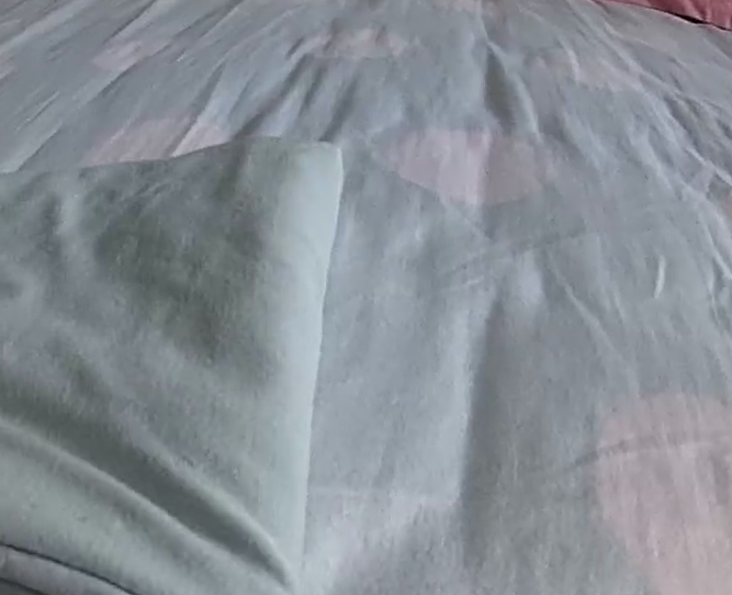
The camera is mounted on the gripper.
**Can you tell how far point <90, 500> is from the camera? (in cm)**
Estimated at 12.3cm.

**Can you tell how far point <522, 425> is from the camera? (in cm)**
Estimated at 17.4cm.

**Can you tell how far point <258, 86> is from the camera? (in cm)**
Estimated at 37.3cm.

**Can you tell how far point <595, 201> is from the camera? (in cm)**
Estimated at 27.5cm.

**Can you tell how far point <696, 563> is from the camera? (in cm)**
Estimated at 14.0cm.

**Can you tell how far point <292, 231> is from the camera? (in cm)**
Estimated at 18.5cm.

